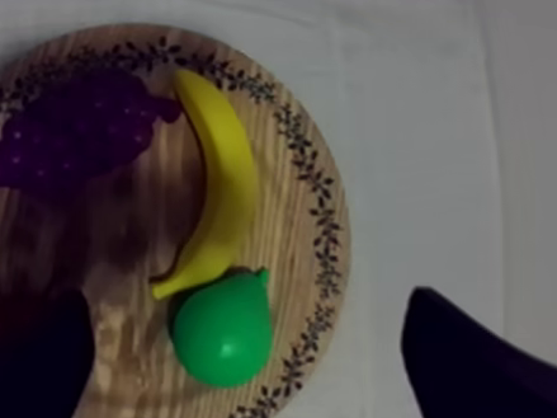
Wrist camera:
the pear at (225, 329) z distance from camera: 28.6 cm
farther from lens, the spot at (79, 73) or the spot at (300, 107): The spot at (300, 107)
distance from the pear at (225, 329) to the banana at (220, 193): 8.3 cm
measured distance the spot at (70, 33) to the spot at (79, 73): 2.8 cm
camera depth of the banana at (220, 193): 30.5 cm
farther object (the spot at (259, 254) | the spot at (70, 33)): The spot at (259, 254)
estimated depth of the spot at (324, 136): 37.4 cm
